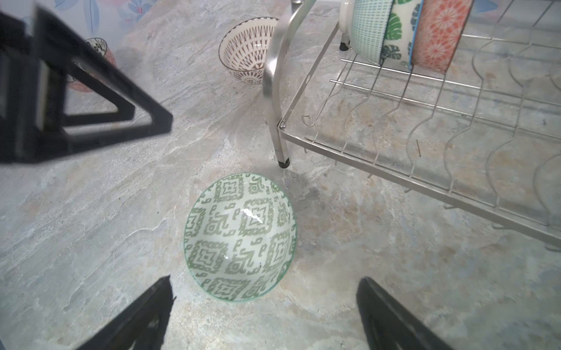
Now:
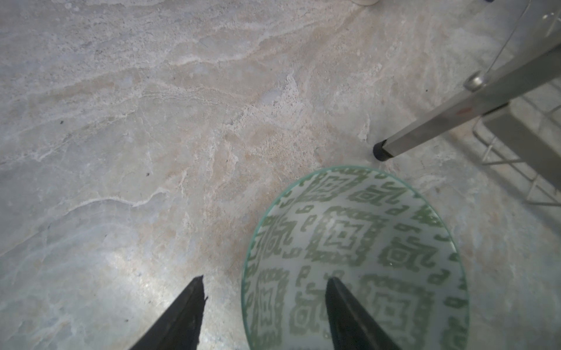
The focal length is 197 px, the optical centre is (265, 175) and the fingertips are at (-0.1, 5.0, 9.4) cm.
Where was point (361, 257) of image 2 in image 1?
[270, 226]
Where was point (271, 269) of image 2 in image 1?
[215, 242]
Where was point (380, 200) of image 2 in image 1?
[260, 188]
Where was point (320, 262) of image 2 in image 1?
[247, 235]
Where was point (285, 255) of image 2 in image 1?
[224, 235]
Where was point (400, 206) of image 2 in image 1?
[266, 187]
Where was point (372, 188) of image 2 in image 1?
[250, 183]
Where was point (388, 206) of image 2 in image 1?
[265, 190]
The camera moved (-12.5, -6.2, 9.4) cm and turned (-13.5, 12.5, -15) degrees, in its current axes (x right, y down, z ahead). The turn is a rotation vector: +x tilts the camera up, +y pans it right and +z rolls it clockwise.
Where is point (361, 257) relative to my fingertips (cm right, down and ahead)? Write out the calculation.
Match in image 1: (270, 226)
Lens distortion: small
Corrected for the turn = (270, 226) rotated by (13.5, -12.5, 15) degrees = (220, 173)
Shift in x = 220 - 361 = -141 px
Pixels from centre = 220 - 265 = -45 px
Depth = (focal length × move right - pixels from centre × move ahead) / shift = (197 × (-12.5) - (-45) × 9.4) / (-141) = (-2462.5 - (-423)) / (-141) = -2039.5 / (-141) = 14.5 cm
Right of the camera ≈ 7.1 cm
Down from the camera ≈ 5.8 cm
From the fingertips = (right, down, depth) - fingertips = (7.1, 5.8, 14.5) - (-0.1, 5.0, 9.4) = (7.2, 0.8, 5.1) cm
Between the fingers? no
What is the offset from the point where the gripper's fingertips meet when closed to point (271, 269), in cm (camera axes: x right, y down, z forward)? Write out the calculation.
Match in image 1: (215, 242)
Lens distortion: small
Corrected for the turn = (215, 242) rotated by (13.5, -12.5, 15) degrees = (159, 176)
Shift in x = 159 - 271 = -112 px
Pixels from centre = 159 - 265 = -106 px
Depth = (focal length × move right - pixels from centre × move ahead) / shift = (197 × (-12.5) - (-106) × 9.4) / (-112) = (-2462.5 - (-996.4)) / (-112) = -1466.1 / (-112) = 13.1 cm
Right of the camera ≈ 0.4 cm
Down from the camera ≈ 5.9 cm
From the fingertips = (right, down, depth) - fingertips = (0.4, 5.9, 13.1) - (-0.1, 5.0, 9.4) = (0.5, 0.9, 3.7) cm
Between the fingers? no
